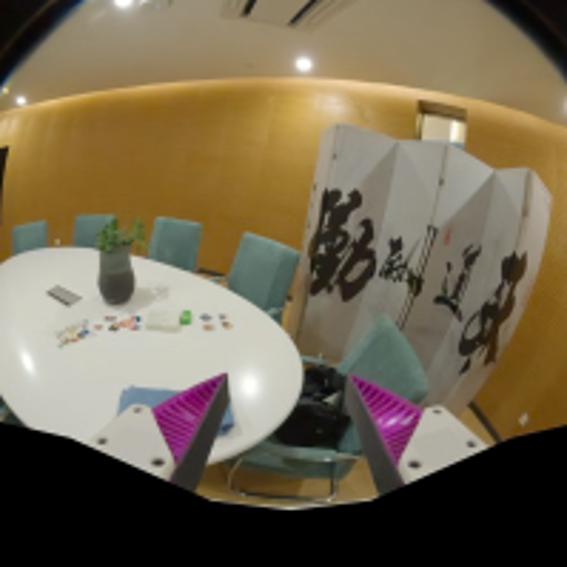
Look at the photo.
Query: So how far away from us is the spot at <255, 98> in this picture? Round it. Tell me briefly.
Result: Somewhere near 233 cm.
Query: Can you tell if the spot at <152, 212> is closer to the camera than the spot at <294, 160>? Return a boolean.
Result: false
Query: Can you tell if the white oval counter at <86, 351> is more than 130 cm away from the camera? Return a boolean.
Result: false
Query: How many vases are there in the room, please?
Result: Just one vase.
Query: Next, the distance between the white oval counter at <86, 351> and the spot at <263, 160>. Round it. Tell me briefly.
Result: Roughly 261 cm.
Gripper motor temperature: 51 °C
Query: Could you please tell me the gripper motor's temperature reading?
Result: It is 51 °C.
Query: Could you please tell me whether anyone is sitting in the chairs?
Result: No, nobody is sitting in any of the chairs.
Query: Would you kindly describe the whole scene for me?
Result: This looks like a meeting room with warm wood-coloured walls and a white table surrounded by teal chairs. A dark vase with green foliage and some small colourful items are on the table, and a folding screen with large black calligraphy stands to the right. The gripper's two jaws, with magenta inner surfaces, are visible at the bottom.
